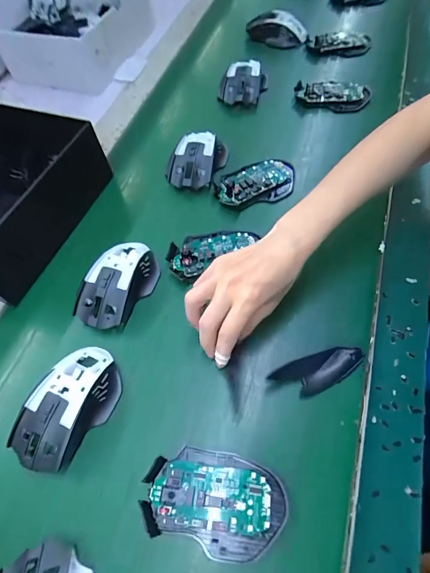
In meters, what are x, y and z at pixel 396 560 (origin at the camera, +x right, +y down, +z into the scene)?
(0.139, 0.210, 0.264)

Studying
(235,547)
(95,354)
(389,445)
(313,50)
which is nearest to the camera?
(235,547)

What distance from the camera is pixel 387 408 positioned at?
0.318 metres

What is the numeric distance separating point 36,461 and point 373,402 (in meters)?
0.308

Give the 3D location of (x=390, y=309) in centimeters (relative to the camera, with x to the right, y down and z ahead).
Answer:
(18.5, 2.4, 36.5)

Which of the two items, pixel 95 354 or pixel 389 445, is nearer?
pixel 389 445

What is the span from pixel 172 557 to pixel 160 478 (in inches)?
3.74

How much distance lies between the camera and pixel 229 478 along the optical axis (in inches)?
11.49

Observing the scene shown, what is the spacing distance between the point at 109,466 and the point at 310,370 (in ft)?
0.680

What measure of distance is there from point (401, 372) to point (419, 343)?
0.040 metres

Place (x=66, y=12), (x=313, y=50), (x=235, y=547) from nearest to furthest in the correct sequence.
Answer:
1. (x=235, y=547)
2. (x=313, y=50)
3. (x=66, y=12)

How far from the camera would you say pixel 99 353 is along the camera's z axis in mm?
357

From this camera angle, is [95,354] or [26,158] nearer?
[95,354]

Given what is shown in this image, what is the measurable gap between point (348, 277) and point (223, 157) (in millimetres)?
239

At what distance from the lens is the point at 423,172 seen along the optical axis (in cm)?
41.5

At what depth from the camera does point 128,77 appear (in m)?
0.616

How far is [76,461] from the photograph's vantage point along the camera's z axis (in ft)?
1.022

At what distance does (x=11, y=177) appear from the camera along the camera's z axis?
501 millimetres

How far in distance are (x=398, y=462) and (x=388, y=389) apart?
61 millimetres

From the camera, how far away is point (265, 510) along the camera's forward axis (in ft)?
0.914

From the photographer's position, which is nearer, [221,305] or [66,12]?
[221,305]

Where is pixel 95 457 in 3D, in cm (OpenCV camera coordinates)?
(-11.0, 15.7, 31.6)

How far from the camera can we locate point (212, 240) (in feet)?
1.361
